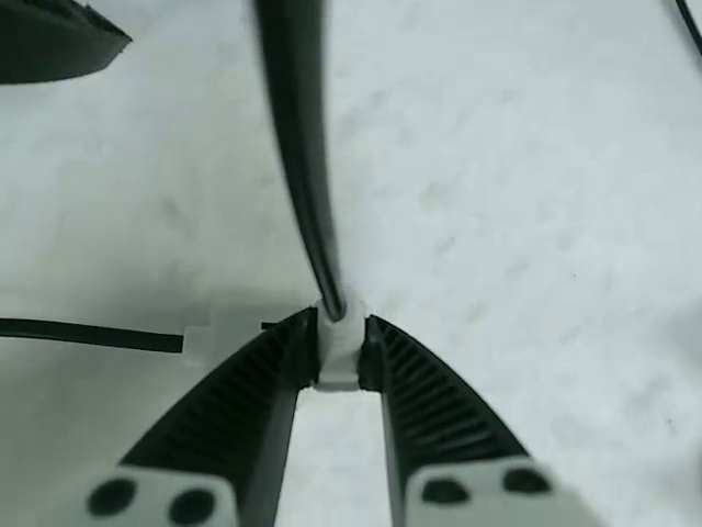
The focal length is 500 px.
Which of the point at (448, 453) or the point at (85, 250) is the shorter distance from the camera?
The point at (448, 453).
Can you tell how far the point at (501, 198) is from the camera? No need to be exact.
19 cm.
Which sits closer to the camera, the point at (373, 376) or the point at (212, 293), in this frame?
The point at (373, 376).
